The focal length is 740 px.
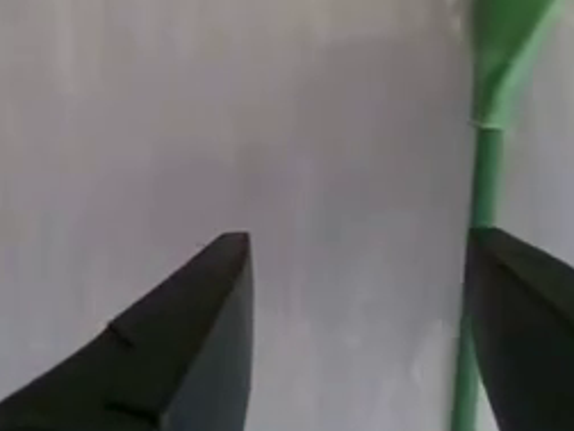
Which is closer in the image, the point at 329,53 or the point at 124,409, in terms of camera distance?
the point at 124,409

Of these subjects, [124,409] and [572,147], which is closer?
[124,409]

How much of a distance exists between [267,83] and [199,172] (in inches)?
0.90

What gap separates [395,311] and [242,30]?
0.211ft

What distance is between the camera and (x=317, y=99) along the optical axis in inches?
5.79

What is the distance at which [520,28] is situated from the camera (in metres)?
0.132

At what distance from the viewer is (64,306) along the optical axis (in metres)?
0.158

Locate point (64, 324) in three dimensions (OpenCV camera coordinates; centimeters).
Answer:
(-4.7, 2.3, 15.9)

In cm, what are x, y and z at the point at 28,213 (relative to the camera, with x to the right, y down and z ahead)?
(-5.5, -0.1, 15.6)

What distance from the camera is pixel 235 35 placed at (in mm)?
147

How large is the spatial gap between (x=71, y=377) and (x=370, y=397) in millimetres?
99

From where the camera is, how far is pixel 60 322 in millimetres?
159

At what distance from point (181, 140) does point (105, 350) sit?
86mm

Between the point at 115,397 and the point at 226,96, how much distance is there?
0.313 feet

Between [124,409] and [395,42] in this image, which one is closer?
[124,409]

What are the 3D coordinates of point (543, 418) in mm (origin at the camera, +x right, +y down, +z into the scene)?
(28, 22, 83)

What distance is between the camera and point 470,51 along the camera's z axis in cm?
14.1

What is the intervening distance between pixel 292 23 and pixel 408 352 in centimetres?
7.0

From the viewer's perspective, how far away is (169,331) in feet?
0.243

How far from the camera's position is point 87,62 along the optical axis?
15.1cm

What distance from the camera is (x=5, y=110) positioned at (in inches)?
6.06
